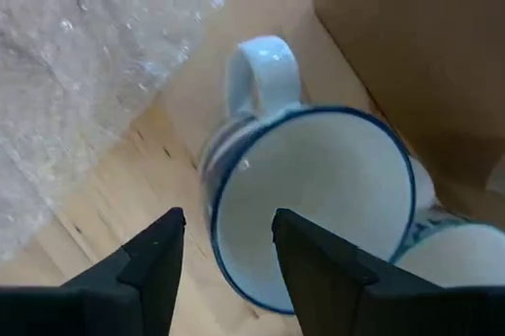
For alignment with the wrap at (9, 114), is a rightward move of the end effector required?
no
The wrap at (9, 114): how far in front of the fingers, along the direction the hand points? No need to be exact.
9cm
